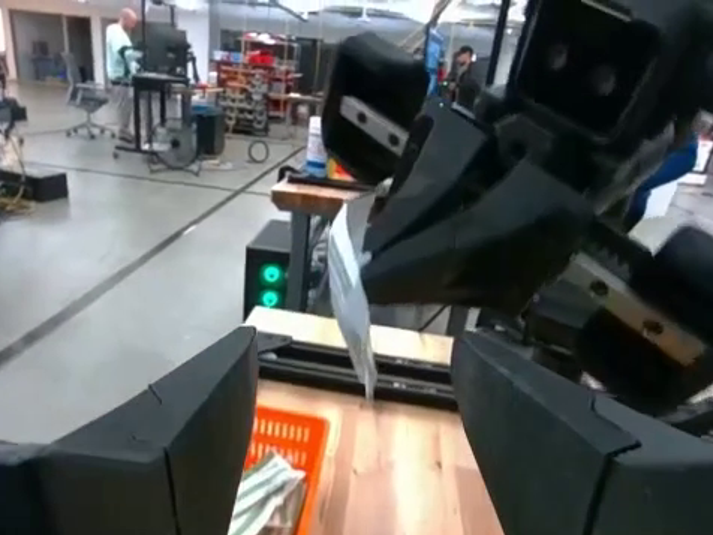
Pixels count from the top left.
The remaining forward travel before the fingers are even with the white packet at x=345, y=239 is 3.8 centimeters.
